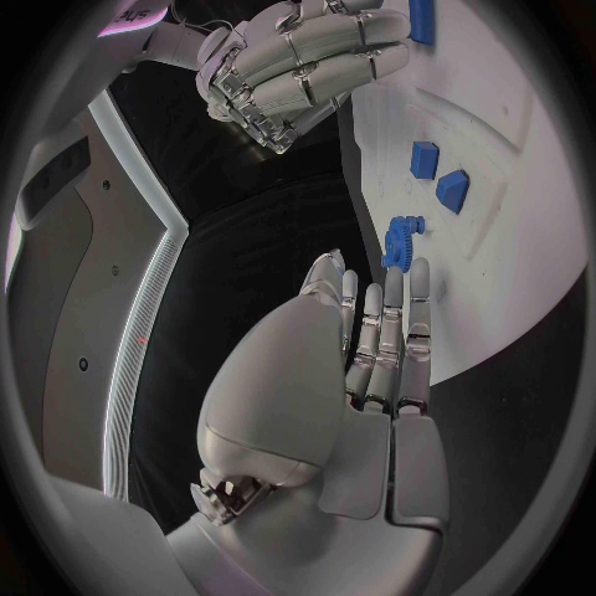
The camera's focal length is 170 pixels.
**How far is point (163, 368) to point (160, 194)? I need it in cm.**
109.9 centimetres

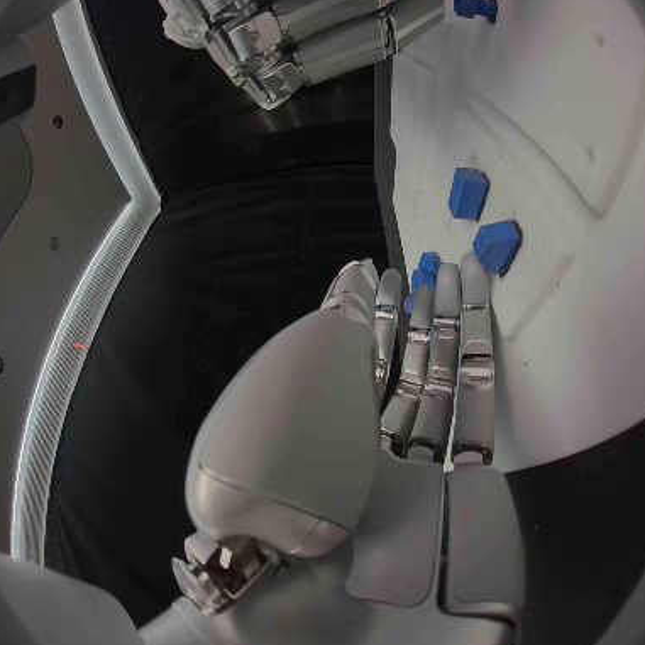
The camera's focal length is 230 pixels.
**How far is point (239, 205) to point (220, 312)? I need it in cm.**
50.3 centimetres

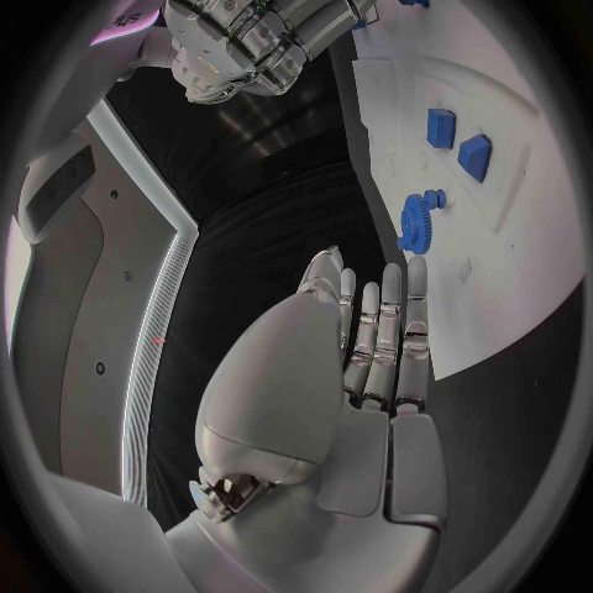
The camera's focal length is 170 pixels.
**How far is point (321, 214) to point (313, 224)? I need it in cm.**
6.5 centimetres

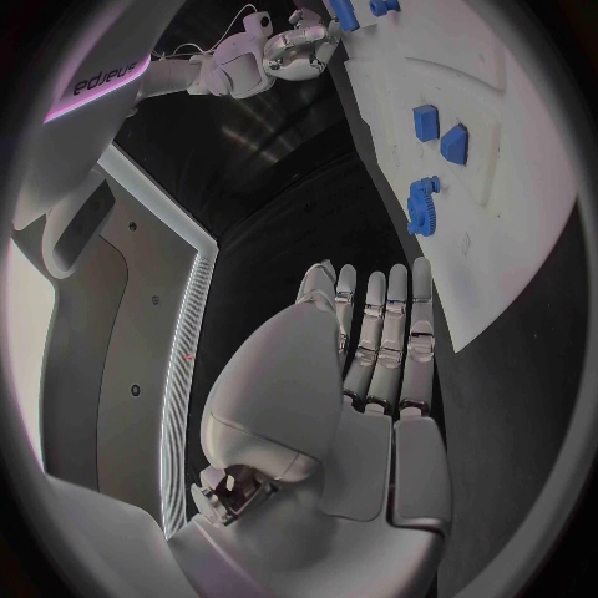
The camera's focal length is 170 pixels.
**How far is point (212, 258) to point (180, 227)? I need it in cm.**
41.0 centimetres

